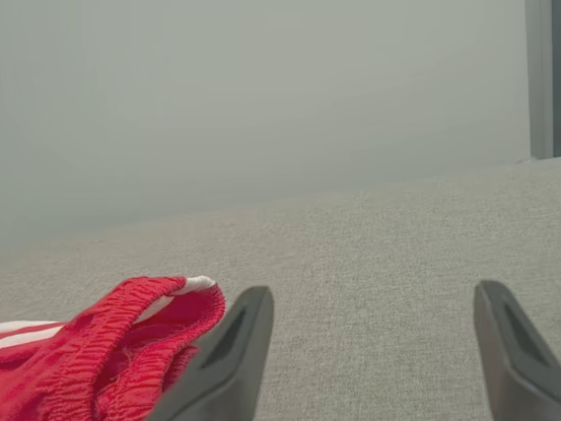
Pixel (126, 165) and pixel (211, 174): distance?
(a) 19.6 cm
(b) 12.1 cm
b
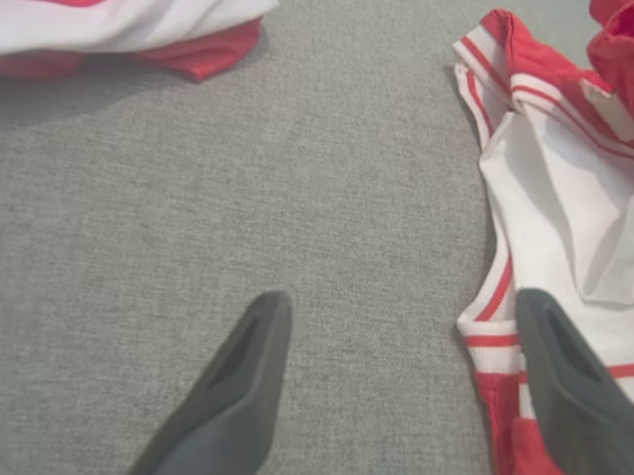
Pixel (259, 53) and pixel (154, 23): distance?
(a) 0.6 cm
(b) 5.4 cm
(c) 2.6 cm
(d) 1.2 cm
b
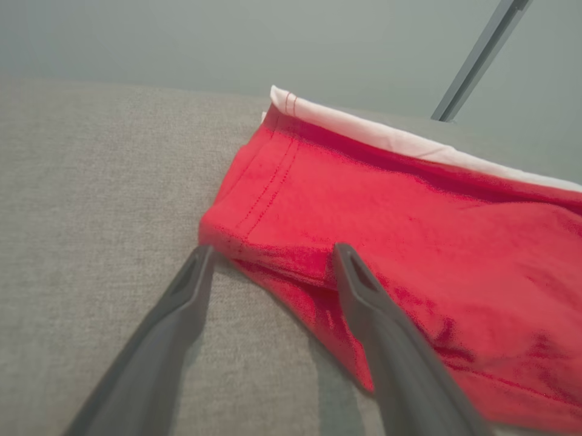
Pixel (199, 302) and pixel (154, 288): distance?
(a) 2.4 cm
(b) 6.3 cm
(c) 3.9 cm
c
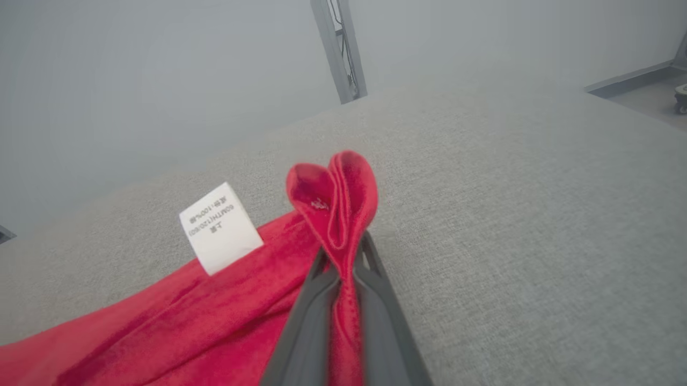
Pixel (425, 53) and pixel (49, 145): distance?
(a) 27.5 cm
(b) 84.6 cm
(c) 48.3 cm
(d) 15.7 cm
b
